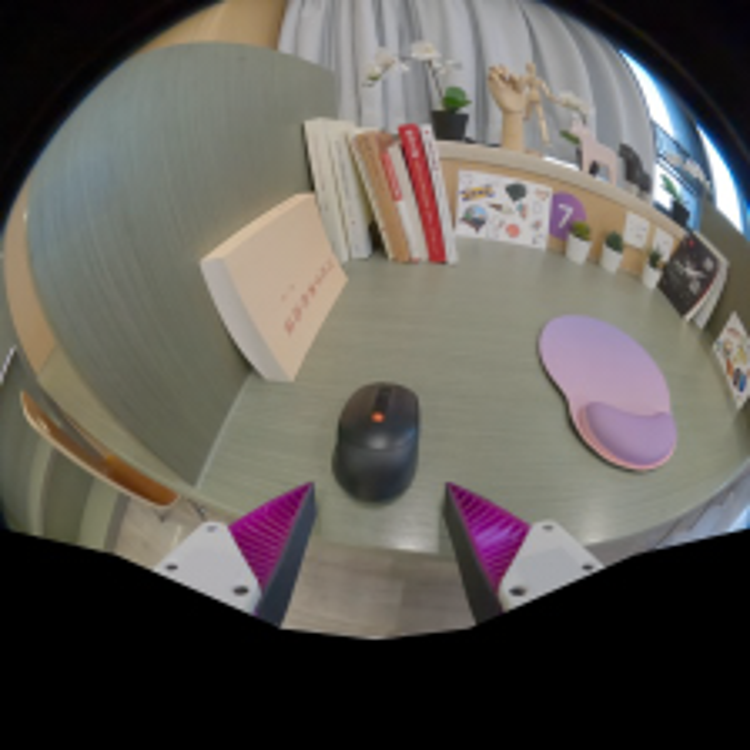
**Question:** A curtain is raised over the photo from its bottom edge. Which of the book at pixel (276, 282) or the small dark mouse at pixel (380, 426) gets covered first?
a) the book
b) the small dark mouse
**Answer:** b

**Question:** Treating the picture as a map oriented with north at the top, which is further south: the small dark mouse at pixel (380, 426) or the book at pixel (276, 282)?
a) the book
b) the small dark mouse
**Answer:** b

